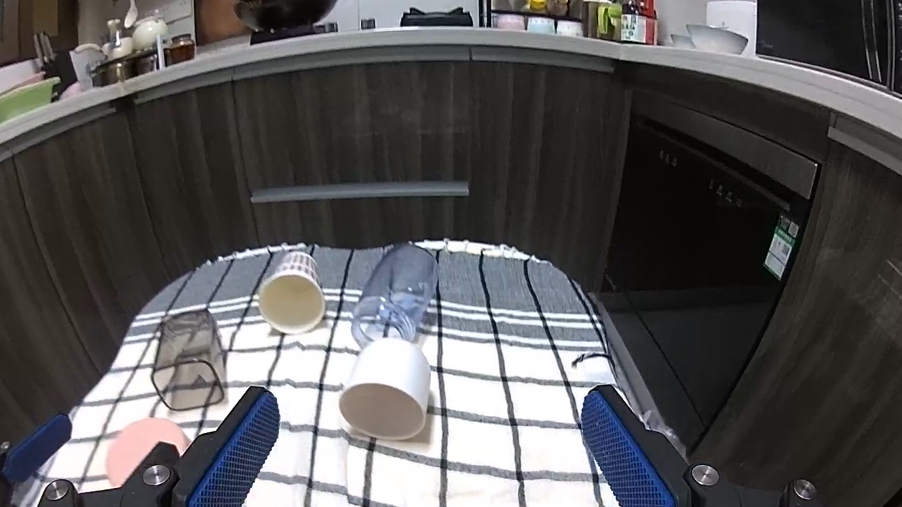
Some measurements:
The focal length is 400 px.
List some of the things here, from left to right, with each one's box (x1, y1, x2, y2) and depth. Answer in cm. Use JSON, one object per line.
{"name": "transparent gray cup", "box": [151, 309, 225, 411], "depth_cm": 37.4}
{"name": "white cup", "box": [259, 252, 326, 334], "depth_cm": 42.0}
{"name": "white cup", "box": [339, 337, 431, 440], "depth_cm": 28.6}
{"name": "transparent gray cup", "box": [352, 244, 438, 347], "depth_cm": 38.9}
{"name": "black built-in dishwasher", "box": [600, 104, 818, 448], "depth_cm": 57.8}
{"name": "white bowl", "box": [686, 24, 748, 54], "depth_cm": 60.4}

